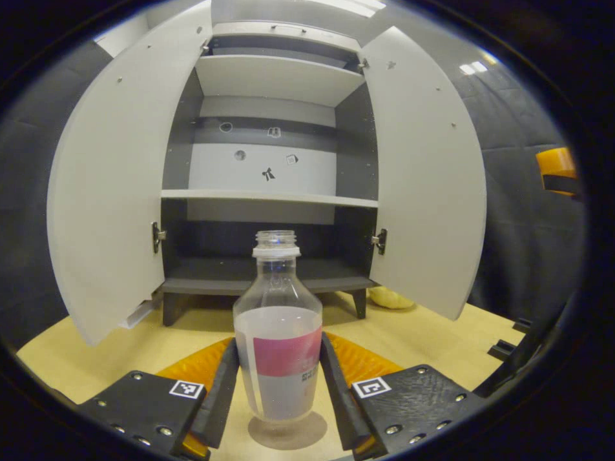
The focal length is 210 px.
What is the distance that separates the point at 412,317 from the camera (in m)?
0.528

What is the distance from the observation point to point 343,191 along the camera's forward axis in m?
0.665

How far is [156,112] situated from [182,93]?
178mm

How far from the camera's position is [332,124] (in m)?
0.708

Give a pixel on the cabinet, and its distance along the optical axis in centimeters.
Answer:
(272, 198), 37.4 centimeters

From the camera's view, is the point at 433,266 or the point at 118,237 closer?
the point at 118,237

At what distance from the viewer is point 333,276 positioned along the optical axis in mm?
506

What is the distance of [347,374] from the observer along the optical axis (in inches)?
3.44

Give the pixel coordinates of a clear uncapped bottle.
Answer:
(278,292)

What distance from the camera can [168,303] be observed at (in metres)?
0.367

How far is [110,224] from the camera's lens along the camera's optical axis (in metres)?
0.171

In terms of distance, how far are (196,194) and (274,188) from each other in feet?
1.185

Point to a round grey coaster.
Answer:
(305, 434)

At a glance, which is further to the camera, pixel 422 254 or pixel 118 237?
pixel 422 254

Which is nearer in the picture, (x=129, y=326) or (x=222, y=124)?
(x=129, y=326)

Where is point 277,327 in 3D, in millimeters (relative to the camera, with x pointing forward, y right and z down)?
(104, -15, 62)

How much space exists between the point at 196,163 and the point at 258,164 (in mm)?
206

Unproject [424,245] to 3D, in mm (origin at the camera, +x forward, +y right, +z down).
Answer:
(348, 223, 30)

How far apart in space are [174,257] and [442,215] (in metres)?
0.585

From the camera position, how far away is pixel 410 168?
14.73 inches
